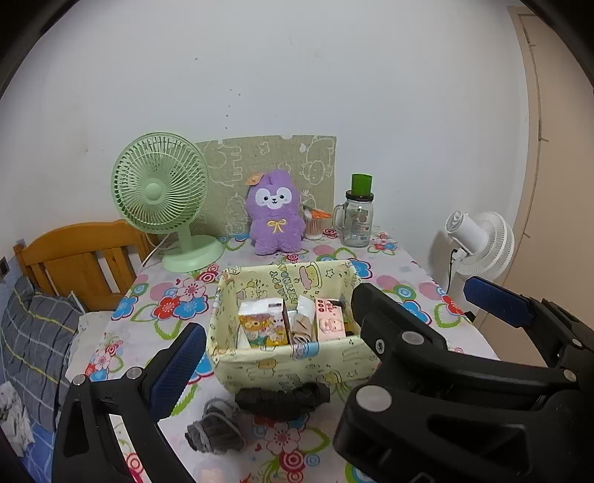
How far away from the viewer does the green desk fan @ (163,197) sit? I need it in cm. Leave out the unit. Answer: 37.2
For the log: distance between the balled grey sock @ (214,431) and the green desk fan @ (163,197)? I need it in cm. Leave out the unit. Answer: 39.6
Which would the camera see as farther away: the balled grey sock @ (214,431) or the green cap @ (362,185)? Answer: green cap
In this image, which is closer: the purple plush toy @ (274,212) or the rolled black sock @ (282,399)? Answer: rolled black sock
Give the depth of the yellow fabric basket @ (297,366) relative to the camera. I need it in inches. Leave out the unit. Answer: 9.0
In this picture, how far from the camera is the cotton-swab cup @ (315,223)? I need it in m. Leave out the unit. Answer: 0.616
